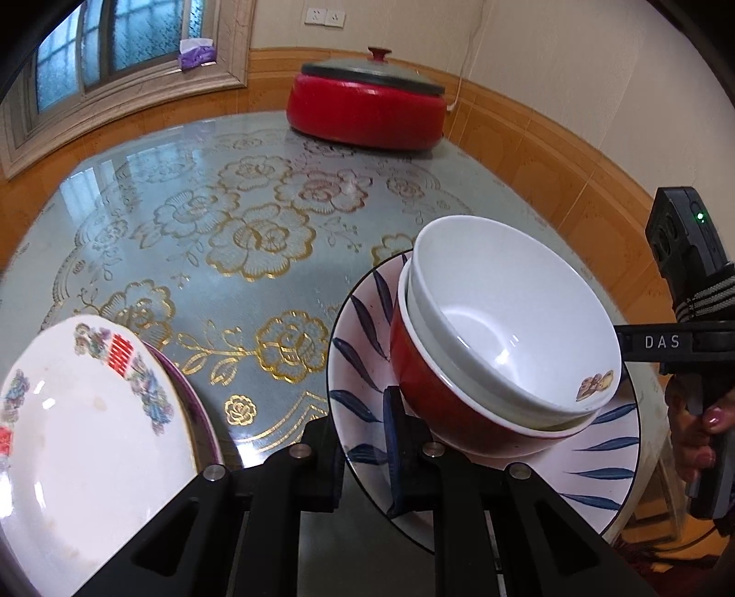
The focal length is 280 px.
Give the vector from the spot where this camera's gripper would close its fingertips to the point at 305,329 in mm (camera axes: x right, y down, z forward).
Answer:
(-45, -29, 78)

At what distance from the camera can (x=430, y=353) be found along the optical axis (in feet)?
0.298

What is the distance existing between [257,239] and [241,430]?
18.0 cm

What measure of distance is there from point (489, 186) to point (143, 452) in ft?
1.921

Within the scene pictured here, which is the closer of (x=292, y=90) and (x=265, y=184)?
(x=265, y=184)

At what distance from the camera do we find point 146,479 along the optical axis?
9.9 centimetres

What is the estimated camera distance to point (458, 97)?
1165mm

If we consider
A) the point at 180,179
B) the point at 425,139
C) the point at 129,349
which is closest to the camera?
the point at 129,349

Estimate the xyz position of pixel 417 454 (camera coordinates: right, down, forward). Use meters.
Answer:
(0.015, 0.038, 0.074)

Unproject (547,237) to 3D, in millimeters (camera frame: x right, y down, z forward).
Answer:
(301, -138, 383)

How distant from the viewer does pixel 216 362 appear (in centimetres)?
17.9

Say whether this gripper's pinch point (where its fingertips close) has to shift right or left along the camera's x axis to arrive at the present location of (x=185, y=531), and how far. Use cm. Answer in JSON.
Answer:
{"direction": "left", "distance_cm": 4.4}

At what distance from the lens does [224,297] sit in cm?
21.1

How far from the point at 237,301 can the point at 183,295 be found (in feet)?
0.172

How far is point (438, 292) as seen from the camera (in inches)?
5.15

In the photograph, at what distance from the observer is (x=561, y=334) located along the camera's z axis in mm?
122

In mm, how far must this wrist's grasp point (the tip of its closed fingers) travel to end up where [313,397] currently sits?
62

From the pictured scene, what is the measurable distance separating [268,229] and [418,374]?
235 mm

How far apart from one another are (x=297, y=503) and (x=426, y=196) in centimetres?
38.6

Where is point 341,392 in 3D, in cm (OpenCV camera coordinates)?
(-0.9, 2.6, 10.1)

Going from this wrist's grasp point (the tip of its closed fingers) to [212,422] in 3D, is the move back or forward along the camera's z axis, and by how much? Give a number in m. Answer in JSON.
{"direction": "forward", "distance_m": 0.024}

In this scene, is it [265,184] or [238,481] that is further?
[265,184]

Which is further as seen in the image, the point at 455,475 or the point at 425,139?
the point at 425,139

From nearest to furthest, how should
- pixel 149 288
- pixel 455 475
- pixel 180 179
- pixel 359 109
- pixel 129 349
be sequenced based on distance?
pixel 455 475, pixel 129 349, pixel 149 288, pixel 180 179, pixel 359 109

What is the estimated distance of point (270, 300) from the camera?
217mm

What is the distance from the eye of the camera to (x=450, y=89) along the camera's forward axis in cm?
111.0

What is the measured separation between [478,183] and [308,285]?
39.7 cm
